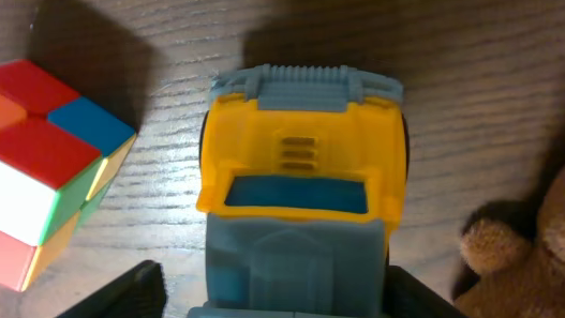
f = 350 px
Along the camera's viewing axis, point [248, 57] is 4.8 inches out.
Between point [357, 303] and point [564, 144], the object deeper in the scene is point [564, 144].
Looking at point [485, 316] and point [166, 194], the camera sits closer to point [485, 316].
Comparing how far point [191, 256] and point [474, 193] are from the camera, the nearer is point [474, 193].
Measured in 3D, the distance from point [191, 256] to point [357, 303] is 4.2 inches.
